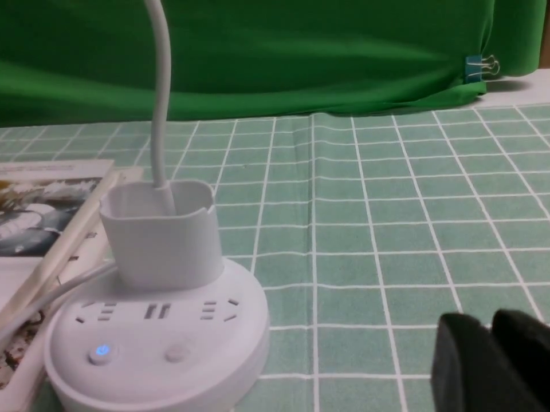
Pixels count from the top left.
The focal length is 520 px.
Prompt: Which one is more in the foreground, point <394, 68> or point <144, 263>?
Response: point <144, 263>

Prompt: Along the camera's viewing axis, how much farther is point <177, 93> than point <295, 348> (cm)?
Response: 34.8

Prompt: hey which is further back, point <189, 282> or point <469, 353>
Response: point <189, 282>

